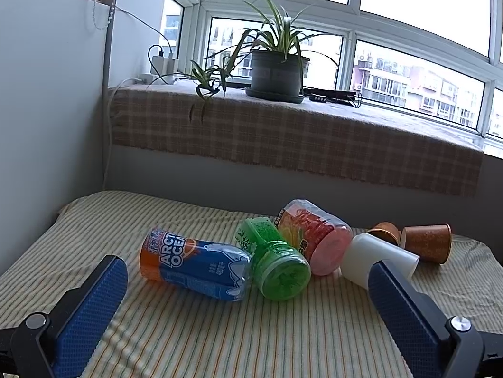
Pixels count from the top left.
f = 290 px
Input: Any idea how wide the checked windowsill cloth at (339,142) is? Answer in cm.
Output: My estimate is 13.8 cm.
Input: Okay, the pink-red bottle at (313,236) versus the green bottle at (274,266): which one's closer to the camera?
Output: the green bottle
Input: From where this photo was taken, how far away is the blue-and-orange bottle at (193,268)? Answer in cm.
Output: I'd say 30.5 cm.
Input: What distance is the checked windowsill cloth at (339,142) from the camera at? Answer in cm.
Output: 59.1 cm, roughly.
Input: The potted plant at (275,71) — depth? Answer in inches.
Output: It's 25.6 in away.
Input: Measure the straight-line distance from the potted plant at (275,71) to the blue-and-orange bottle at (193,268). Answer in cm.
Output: 50.6 cm or so.
